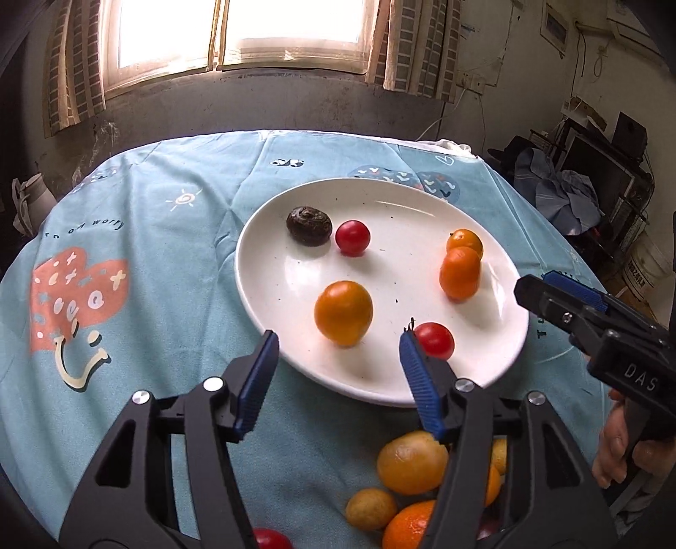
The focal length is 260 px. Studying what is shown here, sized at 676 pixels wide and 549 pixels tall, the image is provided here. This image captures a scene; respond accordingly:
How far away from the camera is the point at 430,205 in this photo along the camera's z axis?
289 millimetres

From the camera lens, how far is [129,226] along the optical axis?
7.94 inches

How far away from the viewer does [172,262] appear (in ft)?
0.643

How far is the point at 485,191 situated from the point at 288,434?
43.2cm

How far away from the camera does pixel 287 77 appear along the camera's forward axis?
0.731m

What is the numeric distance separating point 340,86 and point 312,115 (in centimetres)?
15.9

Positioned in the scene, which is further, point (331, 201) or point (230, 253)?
point (331, 201)

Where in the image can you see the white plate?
(380,389)

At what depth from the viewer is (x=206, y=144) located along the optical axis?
1.366 ft

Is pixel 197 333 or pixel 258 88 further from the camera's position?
pixel 258 88

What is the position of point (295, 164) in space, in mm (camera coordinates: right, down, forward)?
(-67, -166, 387)

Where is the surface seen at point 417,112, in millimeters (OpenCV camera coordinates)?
(328, -644, 897)

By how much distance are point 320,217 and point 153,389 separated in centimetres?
19.9

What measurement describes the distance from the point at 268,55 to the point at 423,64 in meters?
0.526

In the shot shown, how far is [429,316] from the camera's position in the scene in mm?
198

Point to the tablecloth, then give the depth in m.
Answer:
(148, 254), 0.189 m

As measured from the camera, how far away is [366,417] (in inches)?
5.50

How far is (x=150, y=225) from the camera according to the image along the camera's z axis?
215 mm

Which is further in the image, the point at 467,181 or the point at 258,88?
the point at 258,88
